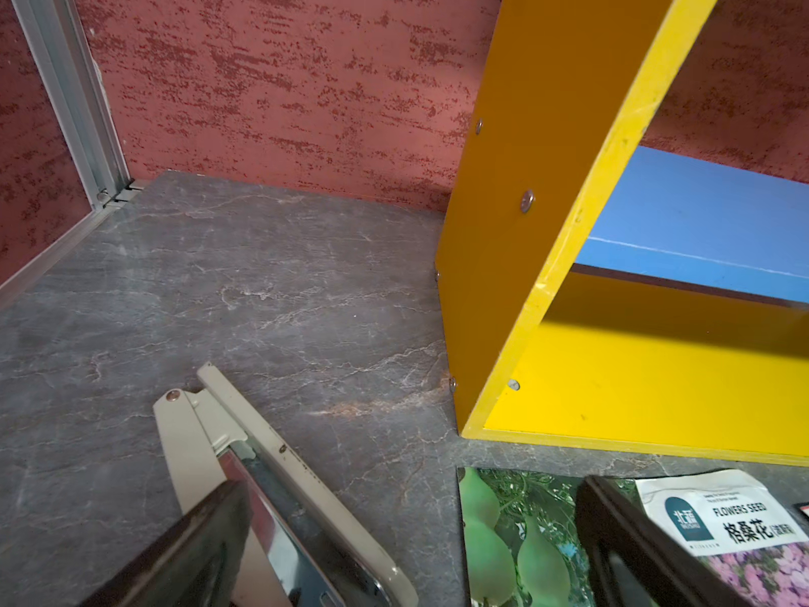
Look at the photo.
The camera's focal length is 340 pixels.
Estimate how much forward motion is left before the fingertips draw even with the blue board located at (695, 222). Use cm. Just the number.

11.0

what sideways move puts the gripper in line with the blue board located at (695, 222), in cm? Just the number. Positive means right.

+14.5

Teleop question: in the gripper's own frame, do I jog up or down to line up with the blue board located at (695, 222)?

up

